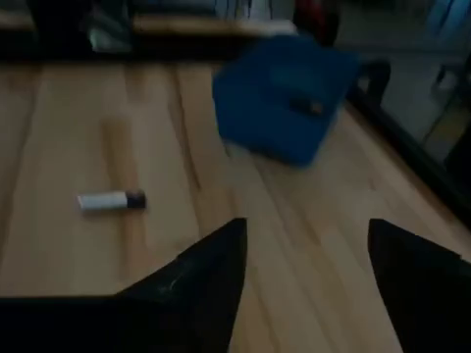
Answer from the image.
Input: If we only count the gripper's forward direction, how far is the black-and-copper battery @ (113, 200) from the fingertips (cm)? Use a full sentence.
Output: Measured along the approach axis, the fingertips are short of the black-and-copper battery @ (113, 200) by 13.5 cm.
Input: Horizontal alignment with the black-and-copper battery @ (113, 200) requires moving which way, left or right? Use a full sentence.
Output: For alignment with the black-and-copper battery @ (113, 200), the direction of travel is left.
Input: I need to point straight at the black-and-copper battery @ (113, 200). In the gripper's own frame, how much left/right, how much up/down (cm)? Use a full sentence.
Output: The alignment correction needed for the black-and-copper battery @ (113, 200) in the gripper frame is 14.2 cm to the left and 5.1 cm down.
